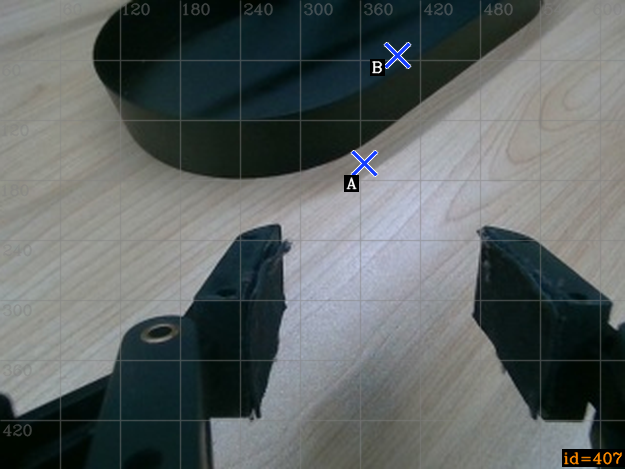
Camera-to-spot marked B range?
about 234 millimetres
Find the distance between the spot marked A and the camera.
about 188 millimetres
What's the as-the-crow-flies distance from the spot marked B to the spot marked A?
about 87 millimetres
